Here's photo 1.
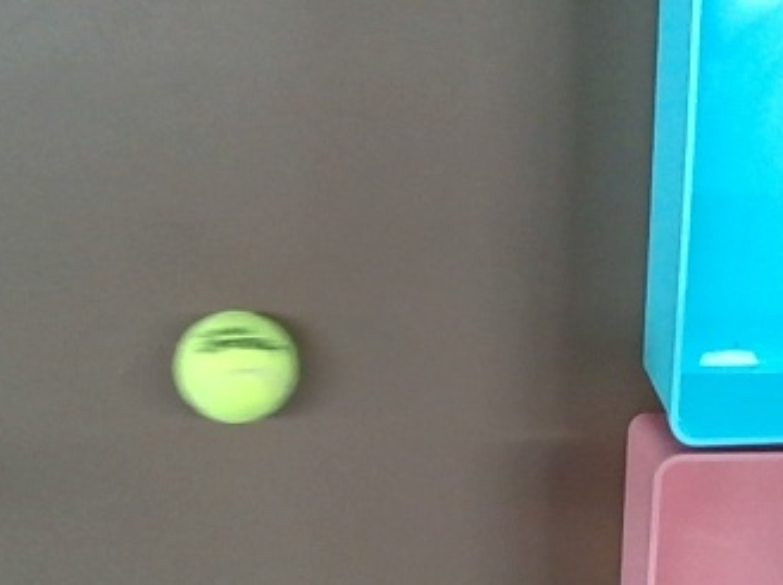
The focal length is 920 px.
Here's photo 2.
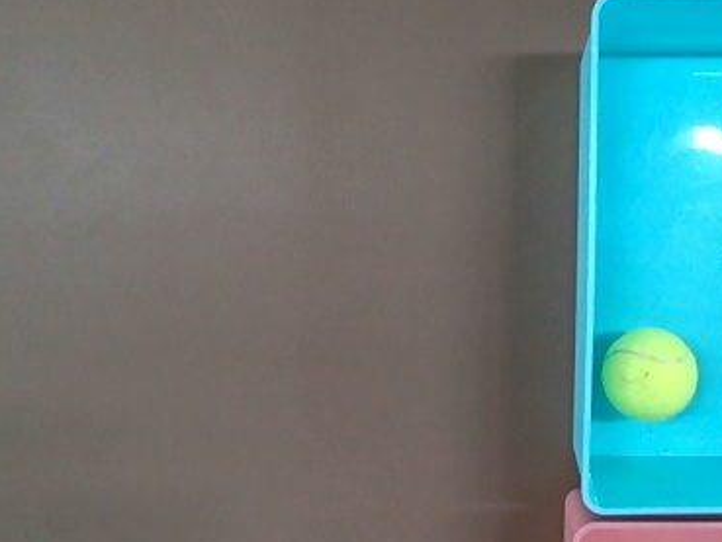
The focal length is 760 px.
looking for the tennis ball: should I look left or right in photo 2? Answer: right
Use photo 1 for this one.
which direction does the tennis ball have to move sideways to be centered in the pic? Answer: right
